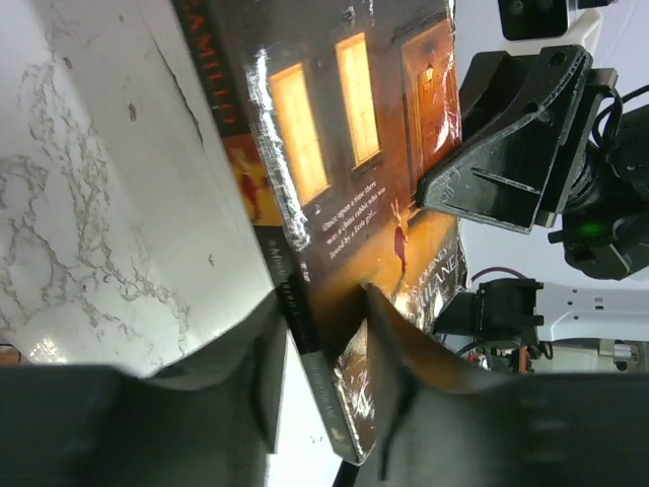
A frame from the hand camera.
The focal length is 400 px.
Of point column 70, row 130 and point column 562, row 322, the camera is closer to point column 70, row 130.
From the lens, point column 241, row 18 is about 9 cm away.
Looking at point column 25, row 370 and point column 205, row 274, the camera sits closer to point column 25, row 370.
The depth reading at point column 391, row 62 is 15 cm.
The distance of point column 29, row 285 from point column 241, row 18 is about 11 cm.
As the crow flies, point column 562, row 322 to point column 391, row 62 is 44 cm.
